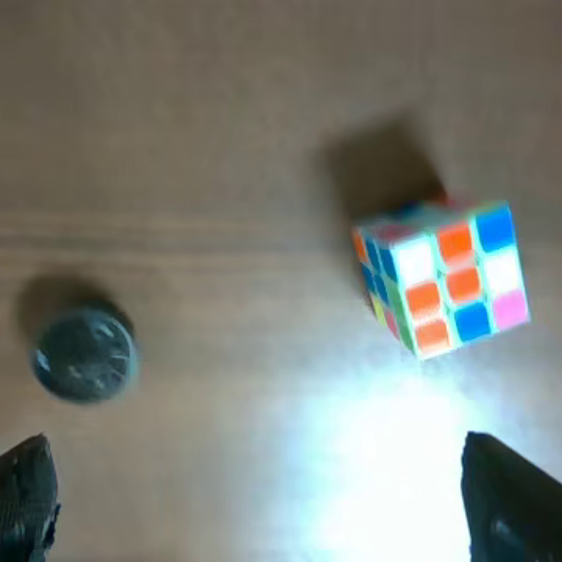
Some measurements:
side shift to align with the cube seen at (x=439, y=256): Right: 8.4 cm
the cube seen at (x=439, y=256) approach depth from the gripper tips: 13.4 cm
